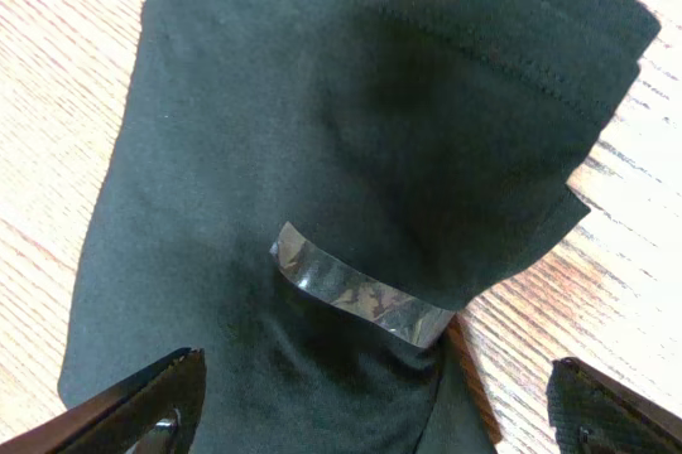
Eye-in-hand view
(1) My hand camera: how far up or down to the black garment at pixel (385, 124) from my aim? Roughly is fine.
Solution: up: 2 in
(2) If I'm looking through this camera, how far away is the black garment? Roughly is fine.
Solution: 4 in
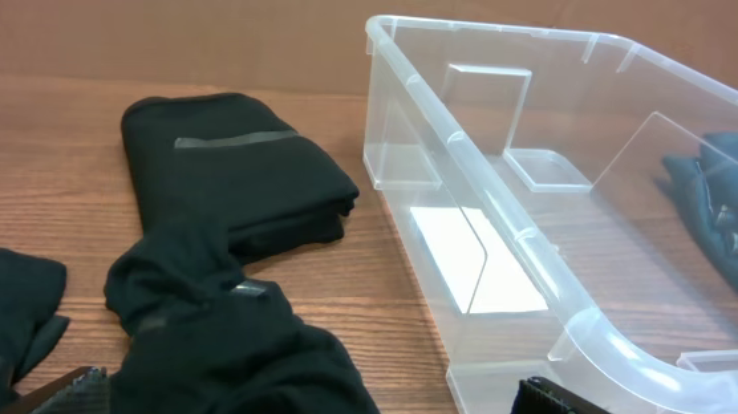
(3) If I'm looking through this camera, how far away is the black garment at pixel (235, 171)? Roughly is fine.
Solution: 13 in
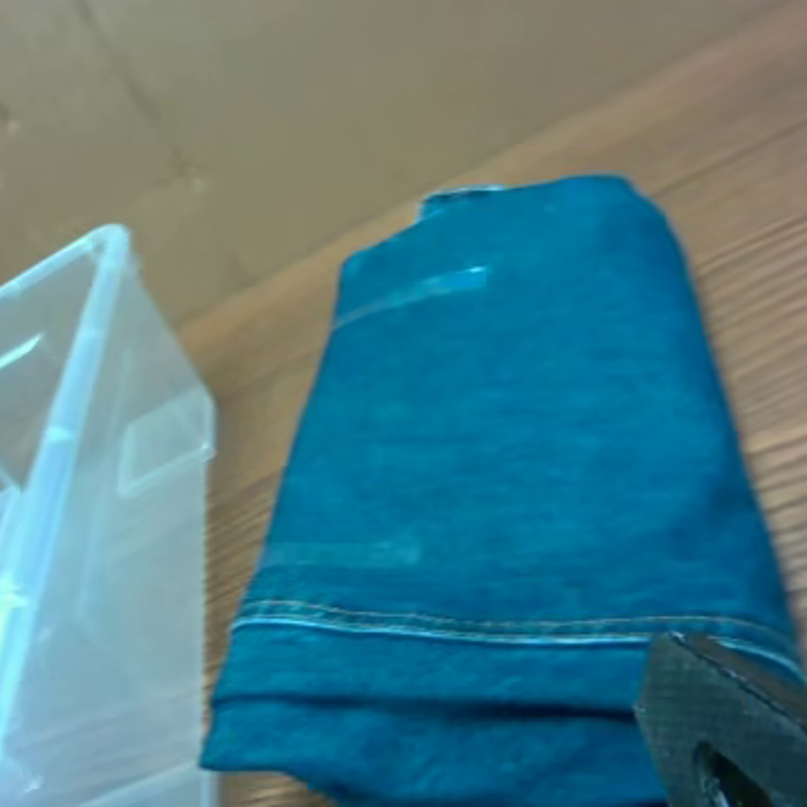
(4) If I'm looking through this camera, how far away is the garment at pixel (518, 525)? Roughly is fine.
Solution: 10 in
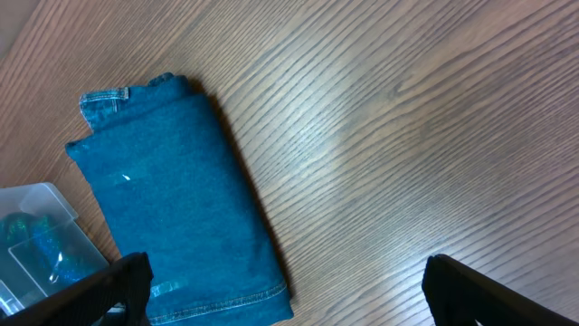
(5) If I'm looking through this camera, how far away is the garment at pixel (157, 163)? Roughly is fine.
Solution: 12 in
